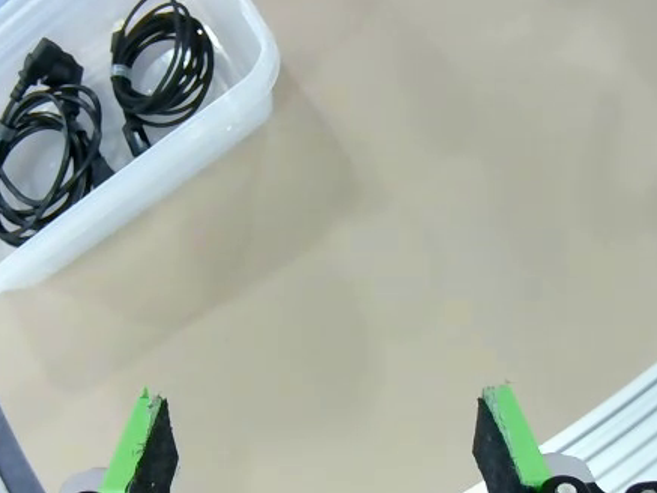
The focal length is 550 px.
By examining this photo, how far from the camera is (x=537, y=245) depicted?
438mm

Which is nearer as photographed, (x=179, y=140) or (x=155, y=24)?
(x=179, y=140)

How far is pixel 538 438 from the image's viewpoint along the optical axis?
0.420 metres

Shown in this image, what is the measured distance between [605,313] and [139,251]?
411 mm

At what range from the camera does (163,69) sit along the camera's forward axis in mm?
467

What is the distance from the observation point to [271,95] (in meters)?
0.471

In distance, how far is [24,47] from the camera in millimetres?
420

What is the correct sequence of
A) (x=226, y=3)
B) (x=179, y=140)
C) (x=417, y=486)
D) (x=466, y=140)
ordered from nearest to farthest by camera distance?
(x=179, y=140) → (x=226, y=3) → (x=417, y=486) → (x=466, y=140)

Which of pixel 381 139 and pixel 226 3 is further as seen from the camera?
pixel 381 139

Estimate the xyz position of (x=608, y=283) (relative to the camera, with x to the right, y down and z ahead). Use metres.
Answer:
(0.242, 0.030, 0.429)

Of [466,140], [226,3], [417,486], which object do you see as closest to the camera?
[226,3]

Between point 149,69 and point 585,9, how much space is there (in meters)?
0.420

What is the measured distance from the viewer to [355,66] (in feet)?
1.533

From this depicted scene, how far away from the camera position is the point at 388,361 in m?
0.438

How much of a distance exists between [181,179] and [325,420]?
0.236 meters

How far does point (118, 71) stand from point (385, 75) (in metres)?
0.235

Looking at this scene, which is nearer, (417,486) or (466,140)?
(417,486)

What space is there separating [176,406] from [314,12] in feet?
1.235

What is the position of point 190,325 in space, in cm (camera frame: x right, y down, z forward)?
(-11.8, 6.7, 45.3)

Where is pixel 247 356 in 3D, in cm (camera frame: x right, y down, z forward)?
(-6.8, 9.2, 44.7)

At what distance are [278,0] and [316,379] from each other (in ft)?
1.138

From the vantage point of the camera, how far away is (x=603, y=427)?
55.2cm

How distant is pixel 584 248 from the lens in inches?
17.10
